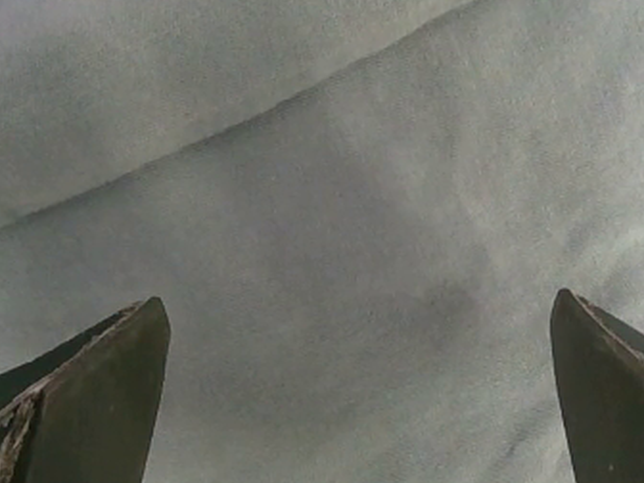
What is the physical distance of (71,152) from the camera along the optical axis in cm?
15.9

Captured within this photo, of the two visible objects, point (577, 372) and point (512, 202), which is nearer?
point (577, 372)

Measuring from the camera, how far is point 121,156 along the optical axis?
0.524 ft

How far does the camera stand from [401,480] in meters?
0.183

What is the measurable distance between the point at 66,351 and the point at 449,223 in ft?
0.287

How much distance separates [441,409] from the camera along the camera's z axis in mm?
179

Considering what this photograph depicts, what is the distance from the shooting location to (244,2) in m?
0.154

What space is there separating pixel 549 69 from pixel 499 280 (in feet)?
0.160

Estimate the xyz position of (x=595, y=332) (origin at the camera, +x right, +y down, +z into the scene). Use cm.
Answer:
(4.5, 1.5, 12.1)

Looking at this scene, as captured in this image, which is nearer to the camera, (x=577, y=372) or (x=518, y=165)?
(x=577, y=372)

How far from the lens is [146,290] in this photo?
167mm

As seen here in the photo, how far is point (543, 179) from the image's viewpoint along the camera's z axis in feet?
0.547

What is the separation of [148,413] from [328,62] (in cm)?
7.9

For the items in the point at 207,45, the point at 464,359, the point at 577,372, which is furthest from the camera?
the point at 464,359

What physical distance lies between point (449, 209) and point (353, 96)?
0.108 feet

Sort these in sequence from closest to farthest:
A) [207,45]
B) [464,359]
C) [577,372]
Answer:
[577,372]
[207,45]
[464,359]

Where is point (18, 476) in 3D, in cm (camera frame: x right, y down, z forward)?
(-3.5, 2.7, 8.9)

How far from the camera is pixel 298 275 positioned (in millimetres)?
169

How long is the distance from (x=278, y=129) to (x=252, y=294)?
37 millimetres

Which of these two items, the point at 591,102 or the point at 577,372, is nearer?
the point at 577,372

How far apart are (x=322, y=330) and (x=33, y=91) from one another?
0.080m

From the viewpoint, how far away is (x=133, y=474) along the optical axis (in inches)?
5.15

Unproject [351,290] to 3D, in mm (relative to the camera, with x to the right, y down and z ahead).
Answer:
(7, 11, 170)
